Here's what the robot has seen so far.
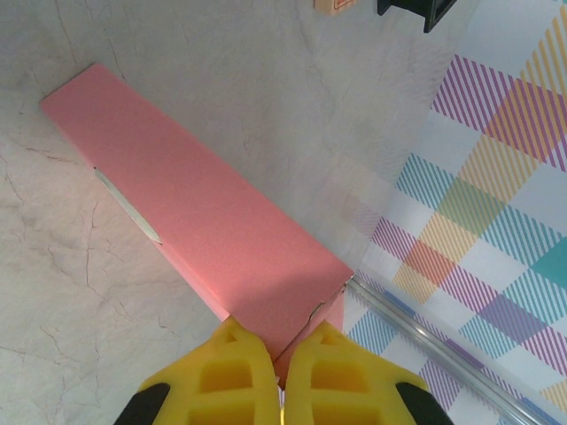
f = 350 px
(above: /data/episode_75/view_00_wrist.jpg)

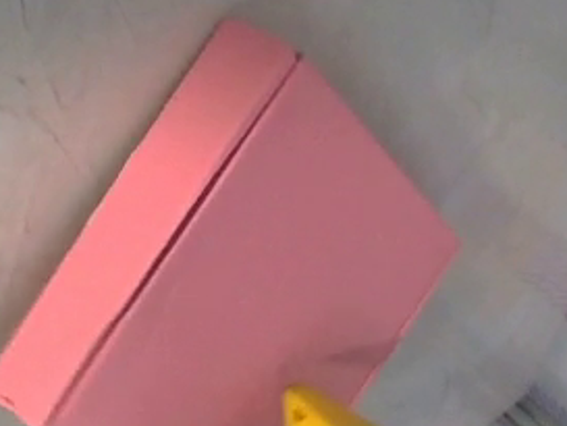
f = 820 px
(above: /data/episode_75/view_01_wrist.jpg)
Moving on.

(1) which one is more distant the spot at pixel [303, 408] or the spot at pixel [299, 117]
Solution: The spot at pixel [303, 408]
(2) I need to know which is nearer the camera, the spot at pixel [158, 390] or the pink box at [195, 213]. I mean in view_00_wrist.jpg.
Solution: The spot at pixel [158, 390]
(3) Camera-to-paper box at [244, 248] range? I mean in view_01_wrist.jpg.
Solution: 10.0 in
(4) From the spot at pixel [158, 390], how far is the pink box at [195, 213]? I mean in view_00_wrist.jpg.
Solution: 1.9 in
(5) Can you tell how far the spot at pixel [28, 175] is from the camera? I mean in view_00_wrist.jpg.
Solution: 5.6 in
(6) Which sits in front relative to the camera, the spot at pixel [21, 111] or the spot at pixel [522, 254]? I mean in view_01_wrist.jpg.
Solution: The spot at pixel [21, 111]
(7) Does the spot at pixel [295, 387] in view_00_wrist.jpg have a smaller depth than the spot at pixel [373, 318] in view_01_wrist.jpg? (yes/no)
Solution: Yes
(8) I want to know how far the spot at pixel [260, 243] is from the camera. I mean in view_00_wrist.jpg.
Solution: 3.6 in
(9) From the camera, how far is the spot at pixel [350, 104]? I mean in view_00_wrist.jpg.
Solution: 12.6 in
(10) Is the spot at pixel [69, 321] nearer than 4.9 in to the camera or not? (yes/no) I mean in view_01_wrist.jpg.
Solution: No
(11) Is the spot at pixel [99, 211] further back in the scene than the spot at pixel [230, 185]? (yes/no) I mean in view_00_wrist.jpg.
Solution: Yes
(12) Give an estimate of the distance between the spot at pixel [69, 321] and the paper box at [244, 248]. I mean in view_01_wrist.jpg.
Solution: 2.3 in
